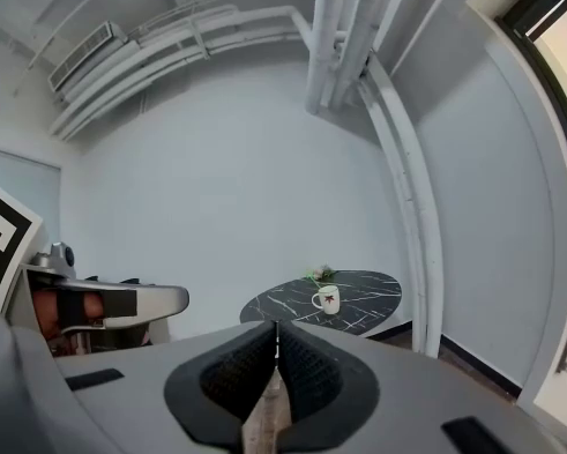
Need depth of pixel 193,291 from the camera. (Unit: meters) ~1.359 m
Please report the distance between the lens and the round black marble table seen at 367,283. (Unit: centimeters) ~87.3 cm
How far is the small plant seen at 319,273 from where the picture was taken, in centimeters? ~121.6 cm
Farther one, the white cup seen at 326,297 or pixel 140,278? pixel 140,278
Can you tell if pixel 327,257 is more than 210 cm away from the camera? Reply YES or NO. NO
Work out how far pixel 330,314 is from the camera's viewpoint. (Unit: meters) ~0.644 m
